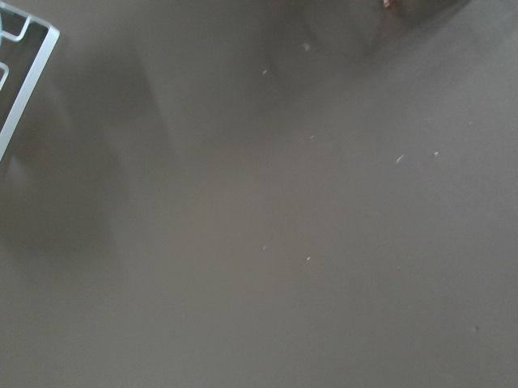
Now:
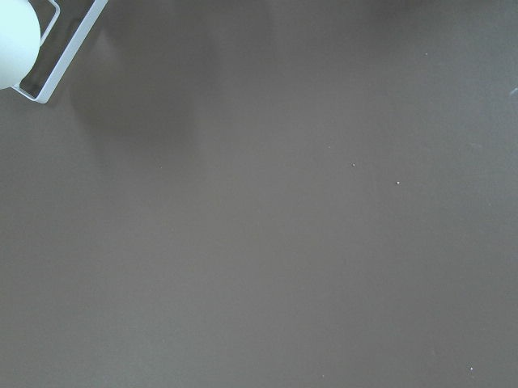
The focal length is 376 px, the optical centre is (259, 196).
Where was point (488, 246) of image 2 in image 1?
[403, 308]
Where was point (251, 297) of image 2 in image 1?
out of view
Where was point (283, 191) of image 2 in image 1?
[201, 284]
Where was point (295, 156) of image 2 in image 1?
[207, 248]
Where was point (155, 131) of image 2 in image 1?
[73, 243]
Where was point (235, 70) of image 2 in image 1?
[139, 176]
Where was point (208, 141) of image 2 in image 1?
[124, 245]
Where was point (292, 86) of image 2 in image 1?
[194, 183]
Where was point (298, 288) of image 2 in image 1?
[229, 376]
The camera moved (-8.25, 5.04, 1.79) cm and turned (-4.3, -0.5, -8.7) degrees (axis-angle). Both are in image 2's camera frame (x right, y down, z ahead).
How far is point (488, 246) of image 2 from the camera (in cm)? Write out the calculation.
In image 1: (403, 308)
Lens distortion: small
With the camera's turn undone = (403, 308) rotated by (4.3, 0.5, 8.7) degrees = (387, 298)
Disparity in x = 387 - 488 = -101 px
Pixels from centre = 387 - 259 = 128 px
Depth = (focal length × move right - pixels from centre × move ahead) / disparity = (376 × (-8.25) - 128 × 1.79) / (-101) = (-3102 - 229.12) / (-101) = -3331.12 / (-101) = 33.0 cm
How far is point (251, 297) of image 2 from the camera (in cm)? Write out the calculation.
In image 1: out of view, so can't triangulate
Depth by eye ≈ 34.4 cm
